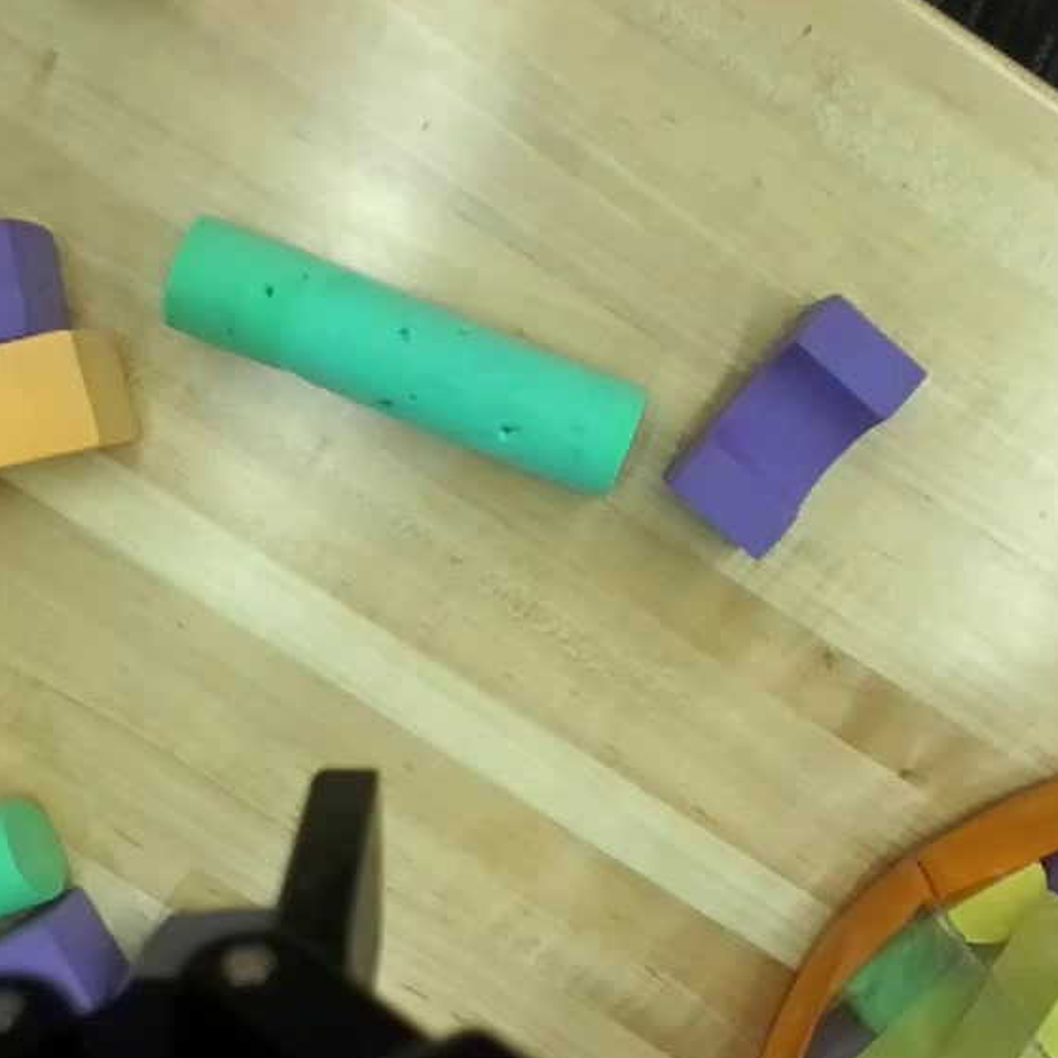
The vector from the yellow block at (6, 404) to the green cylinder at (258, 300) has a length of 3 inches.
The estimate for the length of the green cylinder at (258, 300) is 6 inches.
